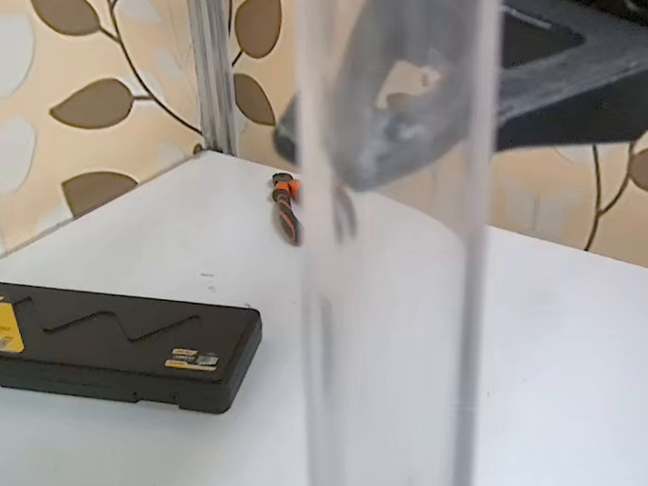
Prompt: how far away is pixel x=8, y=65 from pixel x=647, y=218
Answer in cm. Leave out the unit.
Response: 69.2

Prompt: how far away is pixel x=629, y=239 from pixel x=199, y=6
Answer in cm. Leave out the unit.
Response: 61.4

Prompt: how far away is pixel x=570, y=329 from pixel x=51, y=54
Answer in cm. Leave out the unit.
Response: 59.2

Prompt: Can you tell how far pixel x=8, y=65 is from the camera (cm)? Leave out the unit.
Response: 62.9

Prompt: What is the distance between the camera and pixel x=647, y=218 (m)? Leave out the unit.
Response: 0.620

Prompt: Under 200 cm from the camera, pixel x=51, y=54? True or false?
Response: True.

